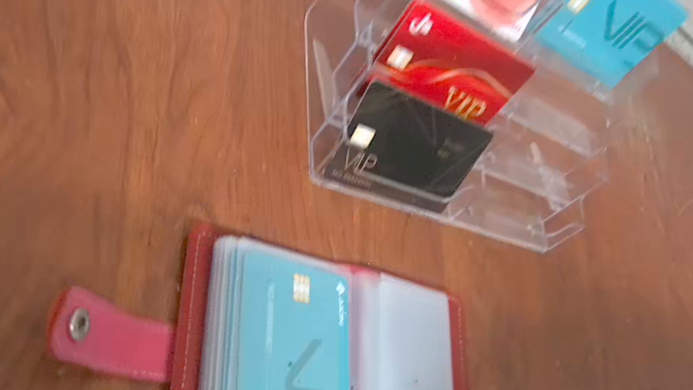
Can you see whether the red VIP card at [448, 64] or the red card holder is farther from the camera?
The red VIP card.
Measure the width of the black card at [418, 148] from the image.
4.3 centimetres.
Measure the red card holder at [129, 354] to the red VIP card at [448, 64], straight line.
19.6 centimetres.
